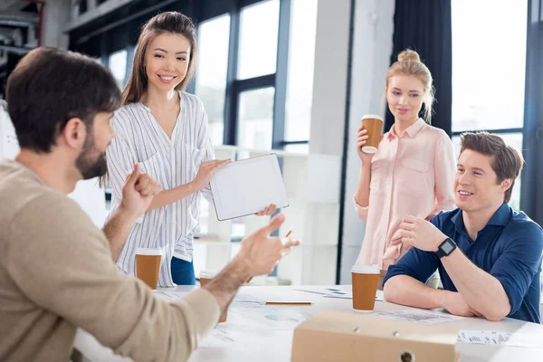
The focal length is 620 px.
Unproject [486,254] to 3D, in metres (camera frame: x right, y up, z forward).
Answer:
(0.71, -0.24, 2.04)

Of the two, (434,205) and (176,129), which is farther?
(434,205)

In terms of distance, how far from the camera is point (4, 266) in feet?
3.26

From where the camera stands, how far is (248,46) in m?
6.52

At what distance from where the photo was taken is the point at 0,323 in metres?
1.02

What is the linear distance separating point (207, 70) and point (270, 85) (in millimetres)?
1335

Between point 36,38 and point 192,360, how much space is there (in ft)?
27.8

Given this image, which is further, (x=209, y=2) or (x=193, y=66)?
(x=209, y=2)

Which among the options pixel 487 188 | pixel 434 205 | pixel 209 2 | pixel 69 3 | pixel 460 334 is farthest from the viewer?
pixel 69 3

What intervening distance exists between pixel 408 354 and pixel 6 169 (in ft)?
2.52

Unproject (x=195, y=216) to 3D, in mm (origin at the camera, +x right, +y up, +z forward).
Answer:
(-277, -131, 2268)

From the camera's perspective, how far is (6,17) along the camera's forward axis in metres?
8.05

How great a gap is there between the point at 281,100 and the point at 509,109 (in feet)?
8.34

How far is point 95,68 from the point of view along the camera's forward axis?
3.70ft

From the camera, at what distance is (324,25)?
496 cm

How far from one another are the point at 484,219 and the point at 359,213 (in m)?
1.08

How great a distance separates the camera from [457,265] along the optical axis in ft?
5.94

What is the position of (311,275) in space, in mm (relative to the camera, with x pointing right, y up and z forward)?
(324, -760, 4961)

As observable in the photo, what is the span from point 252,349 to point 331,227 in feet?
12.0

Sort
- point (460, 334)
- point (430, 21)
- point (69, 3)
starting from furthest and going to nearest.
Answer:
1. point (69, 3)
2. point (430, 21)
3. point (460, 334)

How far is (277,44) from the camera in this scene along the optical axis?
5957mm

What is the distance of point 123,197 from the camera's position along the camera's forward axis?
1.61 meters

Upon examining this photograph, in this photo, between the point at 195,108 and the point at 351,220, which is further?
the point at 351,220
